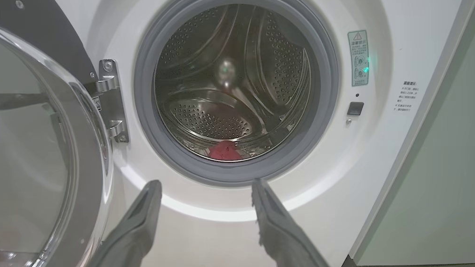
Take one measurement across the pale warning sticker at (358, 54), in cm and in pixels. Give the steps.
Real size ≈ 8.2 cm
Edges: (357, 30), (361, 85)
Size in pixels = sqrt((361 - 357)^2 + (85 - 30)^2) = 55 px
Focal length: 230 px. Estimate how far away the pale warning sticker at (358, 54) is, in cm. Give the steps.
Distance from the camera = focal length * real size / size in pixels = 230 * 8.2 / 55 = 34.3 cm
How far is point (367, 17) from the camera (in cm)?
31.6
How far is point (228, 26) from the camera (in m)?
0.658
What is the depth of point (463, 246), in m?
0.547
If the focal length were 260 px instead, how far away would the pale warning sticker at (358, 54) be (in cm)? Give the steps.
Distance from the camera = focal length * real size / size in pixels = 260 * 8.2 / 55 = 38.8 cm
